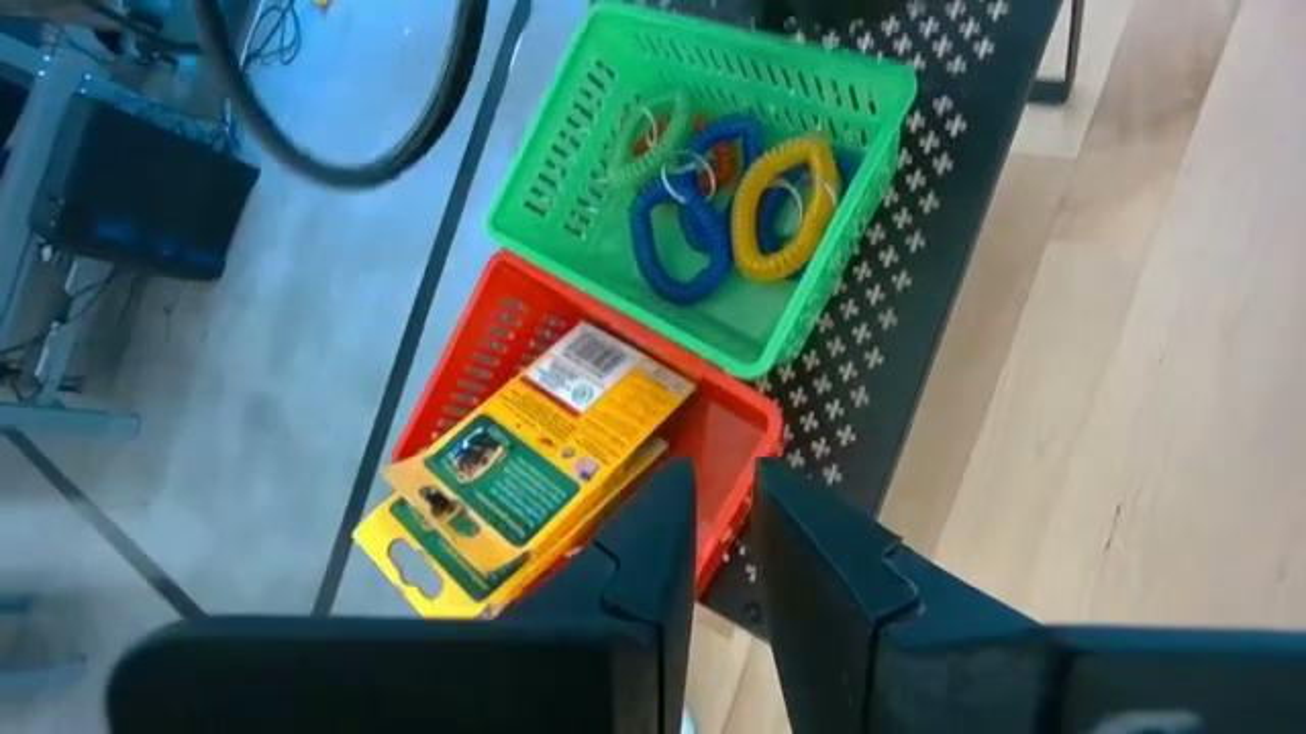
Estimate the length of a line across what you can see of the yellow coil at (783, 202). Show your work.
Physical size ≈ 6.2 cm
Edge pixels: (749, 278), (815, 135)
Size in the image = √((815 - 749)² + (278 - 135)²) = 157 px
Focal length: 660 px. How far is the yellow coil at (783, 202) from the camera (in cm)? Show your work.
Distance = focal length × physical size / size in the image = 660 × 6.2 / 157 = 26.1 cm
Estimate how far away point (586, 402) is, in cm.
27.9
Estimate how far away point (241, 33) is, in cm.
261.6
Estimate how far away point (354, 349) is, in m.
1.959
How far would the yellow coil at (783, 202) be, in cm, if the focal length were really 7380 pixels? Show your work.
Distance = focal length × physical size / size in the image = 7380 × 6.2 / 157 = 291.4 cm
